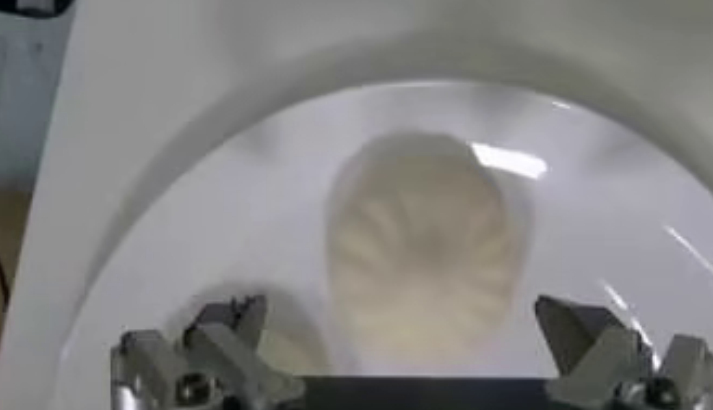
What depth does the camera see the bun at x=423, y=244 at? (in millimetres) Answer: 307 millimetres
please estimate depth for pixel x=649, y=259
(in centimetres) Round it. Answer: 30 centimetres
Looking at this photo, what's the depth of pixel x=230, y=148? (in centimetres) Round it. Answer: 29 centimetres
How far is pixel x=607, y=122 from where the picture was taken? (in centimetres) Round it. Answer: 29 centimetres
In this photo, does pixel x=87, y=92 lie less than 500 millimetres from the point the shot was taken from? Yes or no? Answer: Yes
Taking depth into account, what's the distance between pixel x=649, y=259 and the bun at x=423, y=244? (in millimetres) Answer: 96 millimetres
